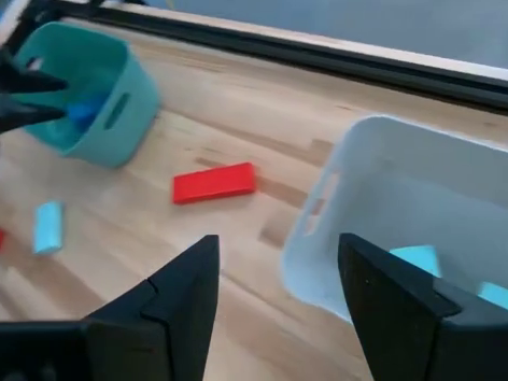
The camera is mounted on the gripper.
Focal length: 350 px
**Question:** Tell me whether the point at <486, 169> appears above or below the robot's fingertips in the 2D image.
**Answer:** In the 2D image, the point at <486, 169> is above the robot's fingertips.

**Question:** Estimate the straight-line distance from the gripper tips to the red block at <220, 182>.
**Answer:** Something like 9.9in.

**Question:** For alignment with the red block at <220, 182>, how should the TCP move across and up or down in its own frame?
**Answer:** Go 1.6in left and 2.5in down.

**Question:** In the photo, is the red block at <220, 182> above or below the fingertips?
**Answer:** In the photo, the red block at <220, 182> is above the fingertips.

